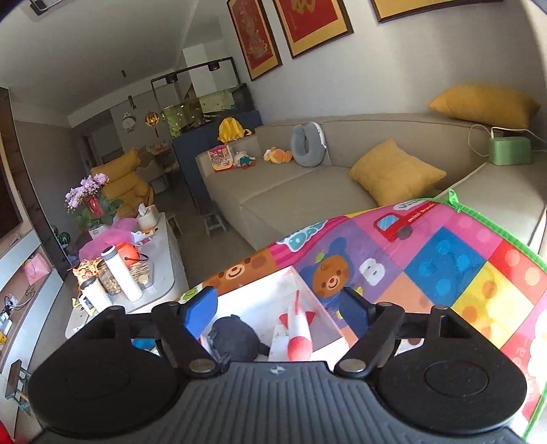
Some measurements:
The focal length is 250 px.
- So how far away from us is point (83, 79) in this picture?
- Roughly 275.9 cm
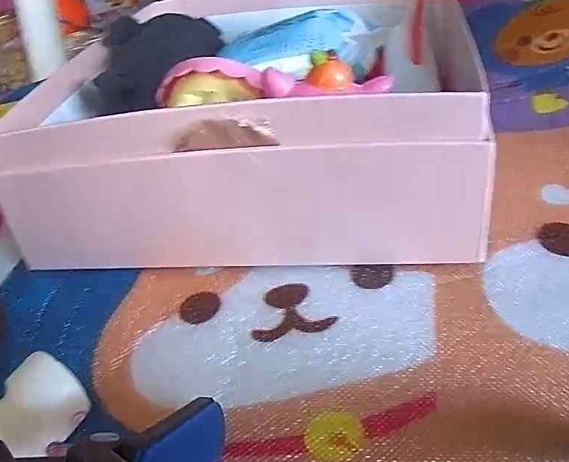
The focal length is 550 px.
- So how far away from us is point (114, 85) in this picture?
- Roughly 25.8 cm
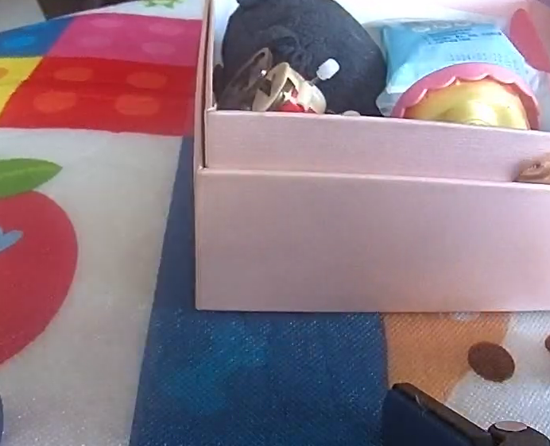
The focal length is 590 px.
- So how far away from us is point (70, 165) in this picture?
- Roughly 24.6 cm
